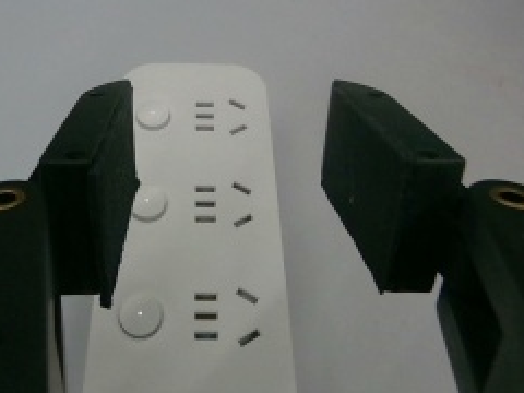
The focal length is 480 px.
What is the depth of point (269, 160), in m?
0.20
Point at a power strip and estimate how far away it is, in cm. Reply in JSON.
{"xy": [191, 341], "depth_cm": 15.6}
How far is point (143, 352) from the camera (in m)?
0.15
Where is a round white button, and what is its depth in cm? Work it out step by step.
Position in the image: (143, 308)
Endpoints: (118, 316), (162, 316)
Size in pixels = 162 - 118 = 44 px
Real size ≈ 1.5 cm
Depth = focal length * real size / size in pixels = 480 * 1.5 / 44 = 16.4 cm
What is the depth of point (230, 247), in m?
0.17
